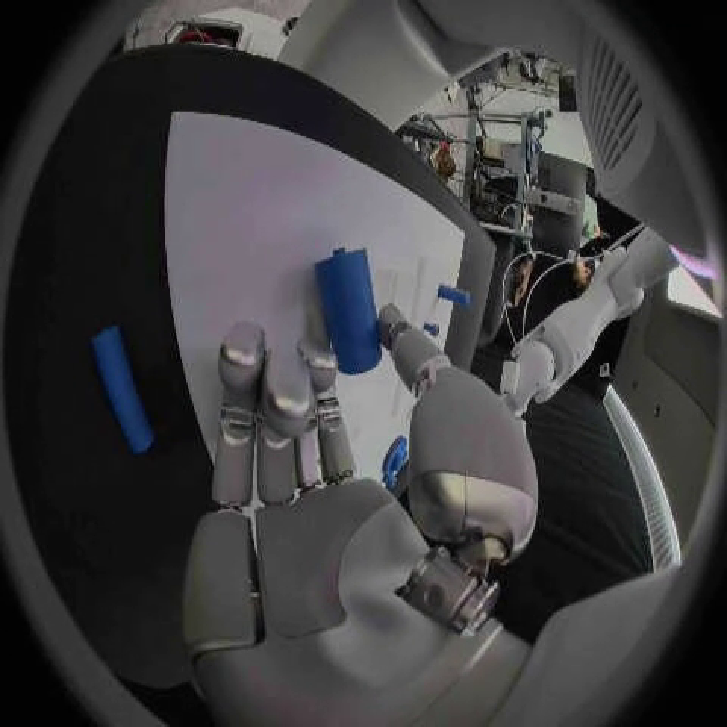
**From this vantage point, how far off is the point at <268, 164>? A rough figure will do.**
around 8 cm

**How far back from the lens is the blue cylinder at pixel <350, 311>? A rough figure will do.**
around 12 cm

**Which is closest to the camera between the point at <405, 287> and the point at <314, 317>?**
the point at <314, 317>

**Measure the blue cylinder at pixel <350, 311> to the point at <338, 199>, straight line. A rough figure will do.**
around 7 cm

